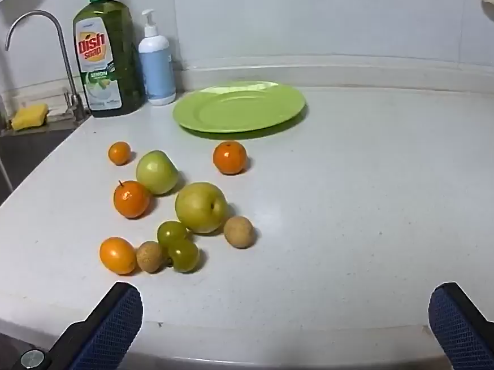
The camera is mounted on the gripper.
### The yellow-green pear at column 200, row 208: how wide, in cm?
It's about 4.8 cm across.

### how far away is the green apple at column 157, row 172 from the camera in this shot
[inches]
14.6 in.

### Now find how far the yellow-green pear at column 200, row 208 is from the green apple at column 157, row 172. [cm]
My estimate is 9.4 cm.

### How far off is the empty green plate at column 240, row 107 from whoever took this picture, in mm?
I'd estimate 594 mm.

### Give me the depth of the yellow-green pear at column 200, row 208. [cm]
It's roughly 31.2 cm from the lens.

